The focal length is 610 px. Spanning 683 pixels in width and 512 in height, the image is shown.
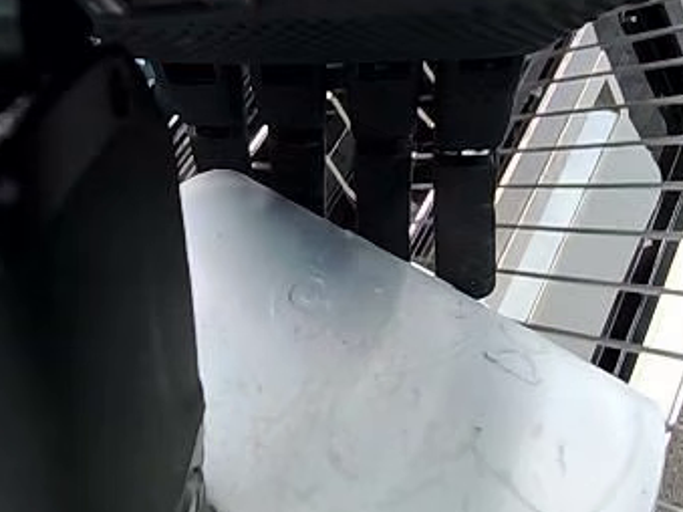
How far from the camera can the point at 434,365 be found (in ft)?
0.329

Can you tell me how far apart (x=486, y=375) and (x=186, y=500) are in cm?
5.0

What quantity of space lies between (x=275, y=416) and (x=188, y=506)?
0.088 ft

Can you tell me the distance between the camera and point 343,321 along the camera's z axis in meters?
0.104

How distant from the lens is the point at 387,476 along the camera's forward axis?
3.68 inches

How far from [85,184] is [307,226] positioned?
6.8 centimetres

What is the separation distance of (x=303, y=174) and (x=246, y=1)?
74 mm

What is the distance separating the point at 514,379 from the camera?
9.9cm

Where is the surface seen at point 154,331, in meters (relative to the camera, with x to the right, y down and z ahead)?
(-0.018, 0.007, 0.059)

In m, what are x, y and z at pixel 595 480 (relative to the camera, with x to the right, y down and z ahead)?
(0.038, 0.034, 0.094)

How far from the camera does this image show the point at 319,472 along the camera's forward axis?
3.74 inches

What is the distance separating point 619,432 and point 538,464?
1.6 centimetres

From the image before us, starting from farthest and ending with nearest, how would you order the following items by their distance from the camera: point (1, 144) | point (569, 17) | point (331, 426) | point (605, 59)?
1. point (605, 59)
2. point (331, 426)
3. point (569, 17)
4. point (1, 144)

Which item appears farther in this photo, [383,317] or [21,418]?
[383,317]

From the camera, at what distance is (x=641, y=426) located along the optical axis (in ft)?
0.328

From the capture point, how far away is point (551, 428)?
0.316ft

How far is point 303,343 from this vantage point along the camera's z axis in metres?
0.103

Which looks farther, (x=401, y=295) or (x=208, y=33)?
(x=401, y=295)

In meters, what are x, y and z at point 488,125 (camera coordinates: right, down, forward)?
(0.029, -0.026, 0.122)

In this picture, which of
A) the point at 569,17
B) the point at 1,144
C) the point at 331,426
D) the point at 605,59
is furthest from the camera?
the point at 605,59

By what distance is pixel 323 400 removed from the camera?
0.324ft

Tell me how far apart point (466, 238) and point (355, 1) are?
8.4 centimetres

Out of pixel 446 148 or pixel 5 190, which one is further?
pixel 446 148
